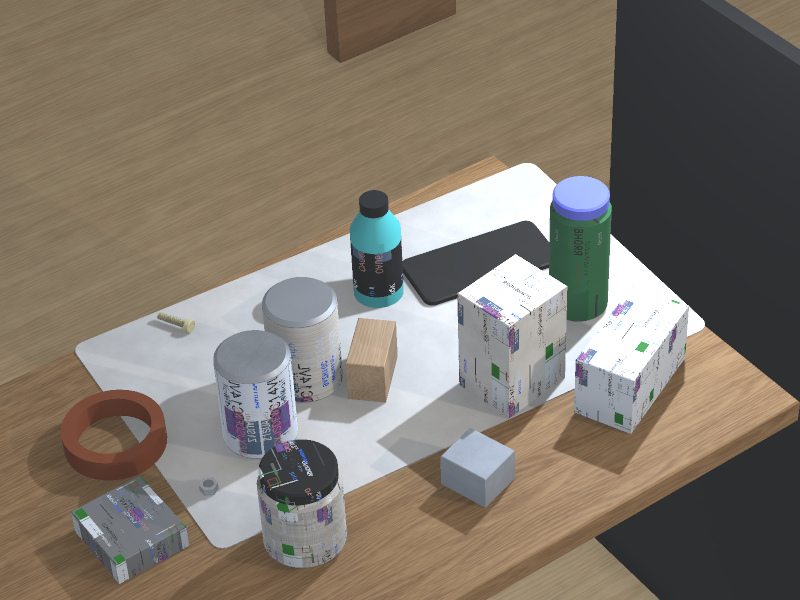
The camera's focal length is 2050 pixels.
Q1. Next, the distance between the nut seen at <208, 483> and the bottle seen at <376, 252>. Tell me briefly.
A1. About 0.31 metres, straight-line.

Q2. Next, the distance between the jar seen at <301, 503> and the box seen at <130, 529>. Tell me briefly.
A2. About 0.18 metres, straight-line.

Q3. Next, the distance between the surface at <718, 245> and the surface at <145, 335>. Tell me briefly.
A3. About 0.69 metres, straight-line.

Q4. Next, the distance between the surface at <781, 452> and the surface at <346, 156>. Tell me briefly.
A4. About 1.40 metres, straight-line.

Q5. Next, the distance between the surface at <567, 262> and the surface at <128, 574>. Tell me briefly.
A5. About 0.54 metres, straight-line.

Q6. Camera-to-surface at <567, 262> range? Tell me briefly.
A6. Looks like 2.07 metres.

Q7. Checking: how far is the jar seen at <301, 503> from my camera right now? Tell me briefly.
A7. Somewhere near 1.83 metres.

